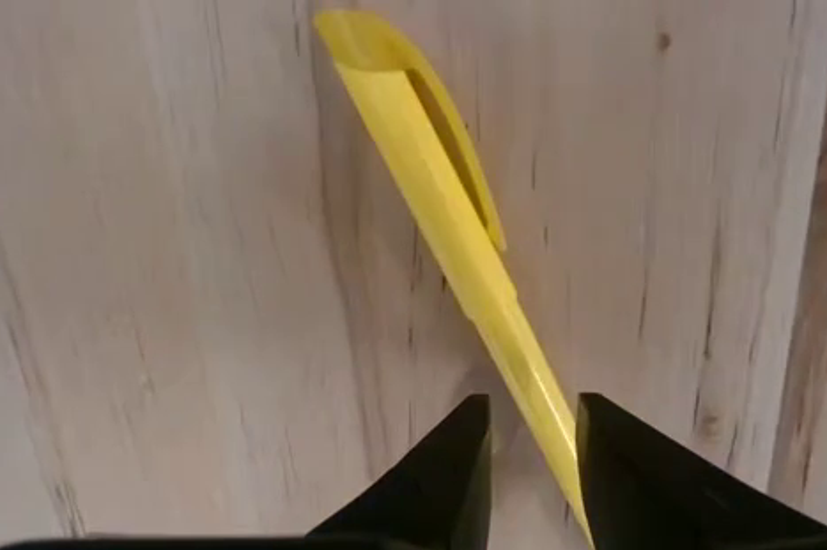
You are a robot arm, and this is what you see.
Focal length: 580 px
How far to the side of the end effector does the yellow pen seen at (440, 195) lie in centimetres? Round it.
2 centimeters to the left
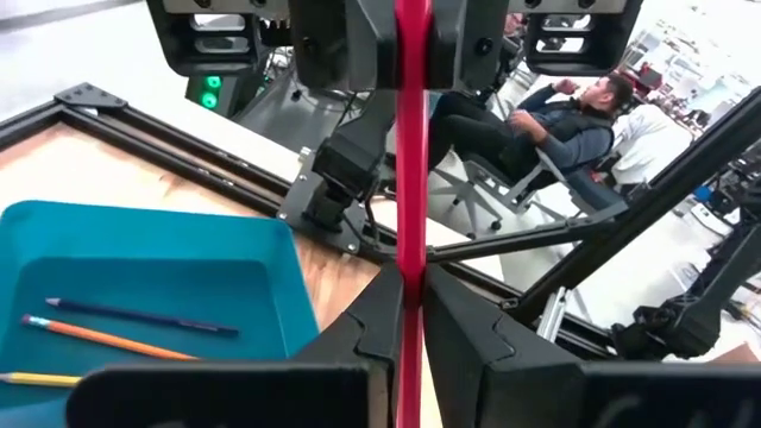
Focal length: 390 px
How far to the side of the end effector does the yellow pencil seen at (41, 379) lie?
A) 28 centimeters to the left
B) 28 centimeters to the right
A
